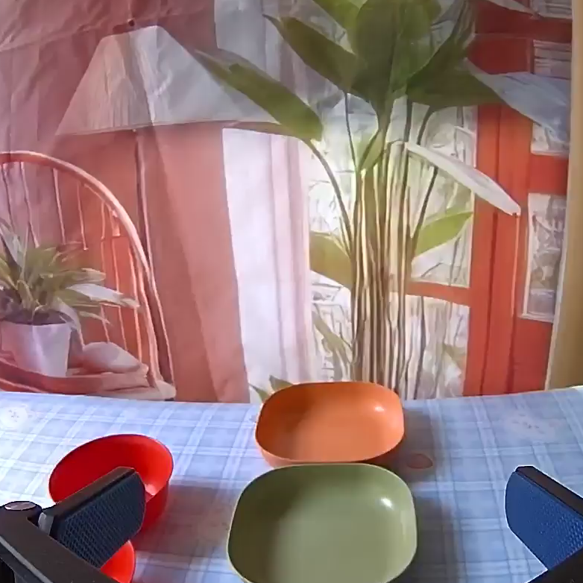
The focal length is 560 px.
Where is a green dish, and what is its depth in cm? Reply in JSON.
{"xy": [336, 530], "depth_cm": 45.8}
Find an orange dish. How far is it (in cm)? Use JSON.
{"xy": [328, 419], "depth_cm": 61.4}
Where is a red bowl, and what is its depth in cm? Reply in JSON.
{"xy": [142, 452], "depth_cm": 50.3}
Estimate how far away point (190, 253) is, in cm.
68.2
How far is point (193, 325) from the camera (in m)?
0.733
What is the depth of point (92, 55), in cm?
57.2
